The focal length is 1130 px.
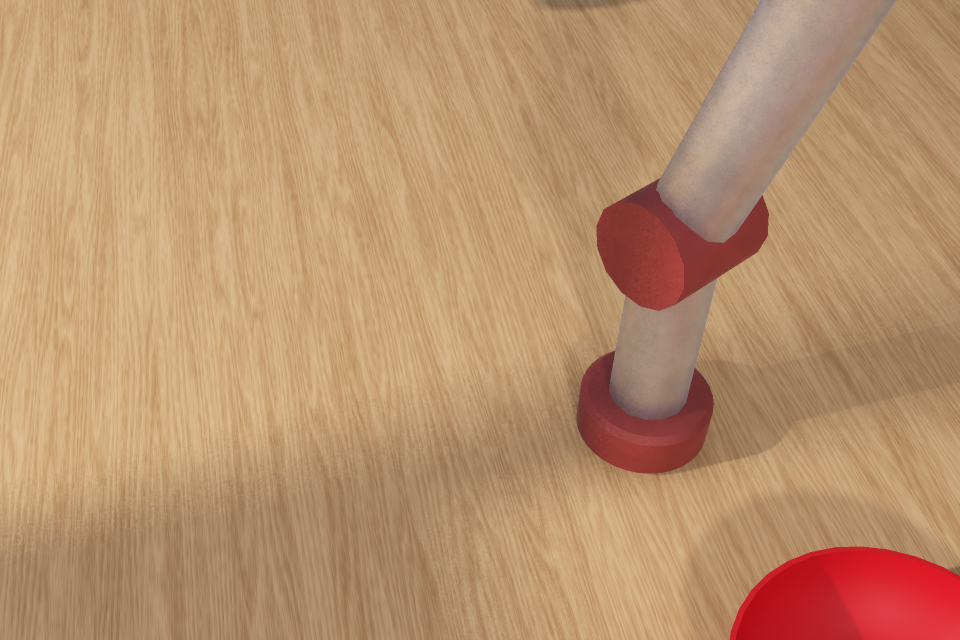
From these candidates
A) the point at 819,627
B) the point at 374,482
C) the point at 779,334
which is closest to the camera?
the point at 819,627

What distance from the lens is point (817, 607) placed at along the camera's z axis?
24.86 inches

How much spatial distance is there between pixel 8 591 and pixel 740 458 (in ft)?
1.476

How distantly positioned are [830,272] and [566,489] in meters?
0.304

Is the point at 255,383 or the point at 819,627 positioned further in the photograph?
the point at 255,383

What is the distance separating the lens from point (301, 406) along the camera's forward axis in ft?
2.459

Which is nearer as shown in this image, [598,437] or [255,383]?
[598,437]

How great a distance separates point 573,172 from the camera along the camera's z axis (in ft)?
3.110

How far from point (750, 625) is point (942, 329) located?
335 millimetres

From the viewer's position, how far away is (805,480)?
72.2 centimetres

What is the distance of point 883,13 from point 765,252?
0.416m

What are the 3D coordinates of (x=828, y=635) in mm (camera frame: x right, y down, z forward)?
(194, 176, 631)

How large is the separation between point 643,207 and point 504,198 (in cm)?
33.2

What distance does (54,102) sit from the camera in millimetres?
990

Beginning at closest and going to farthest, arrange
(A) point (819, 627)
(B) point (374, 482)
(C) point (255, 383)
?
1. (A) point (819, 627)
2. (B) point (374, 482)
3. (C) point (255, 383)

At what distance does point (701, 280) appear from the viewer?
0.610m

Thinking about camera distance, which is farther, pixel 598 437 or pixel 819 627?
pixel 598 437

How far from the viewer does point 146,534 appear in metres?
0.672

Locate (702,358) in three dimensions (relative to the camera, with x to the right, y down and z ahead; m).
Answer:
(0.157, 0.027, 0.797)

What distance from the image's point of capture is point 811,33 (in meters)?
0.482

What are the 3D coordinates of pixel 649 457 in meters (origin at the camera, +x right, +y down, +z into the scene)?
(0.106, 0.086, 0.705)

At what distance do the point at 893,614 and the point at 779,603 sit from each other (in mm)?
68

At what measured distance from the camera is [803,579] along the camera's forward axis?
625 millimetres
